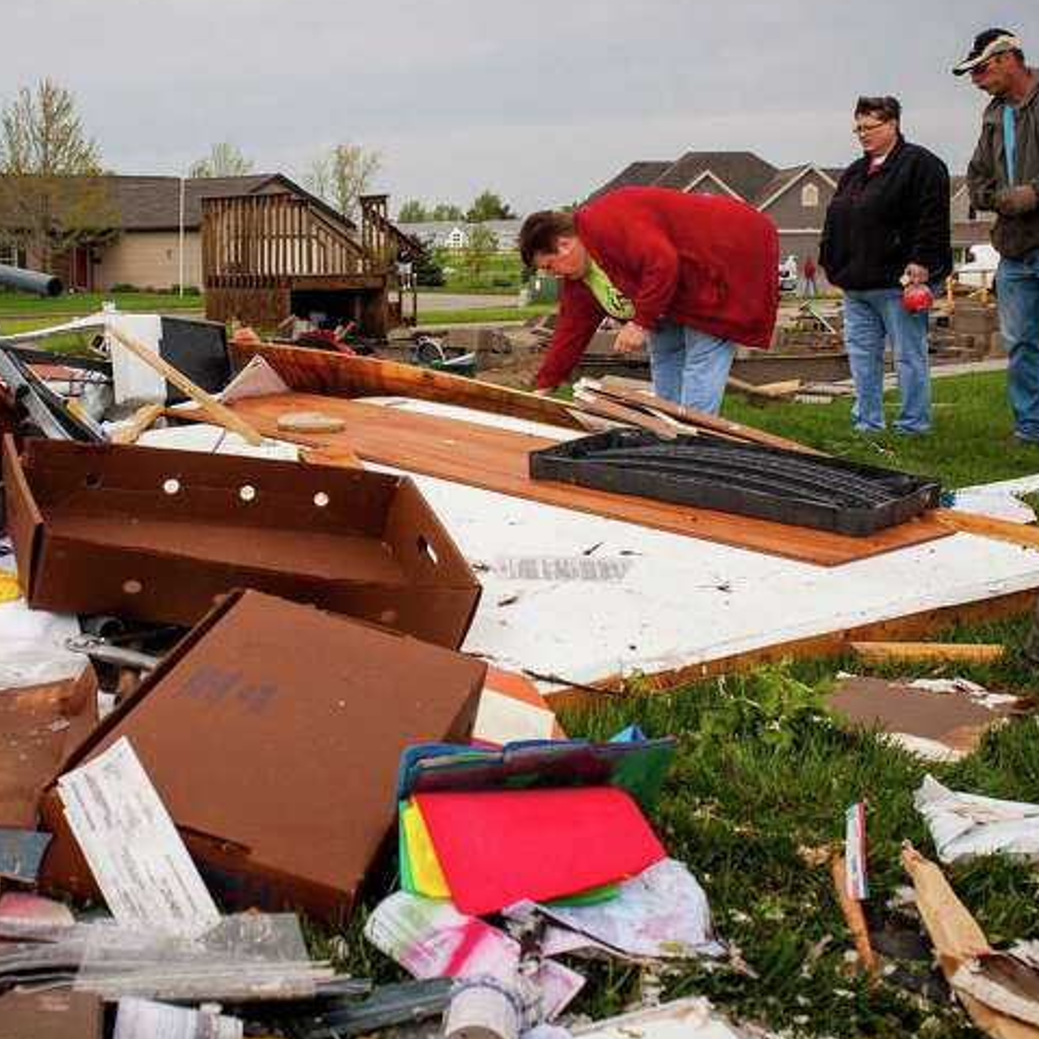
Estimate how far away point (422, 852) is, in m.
1.83
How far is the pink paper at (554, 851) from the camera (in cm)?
186.9
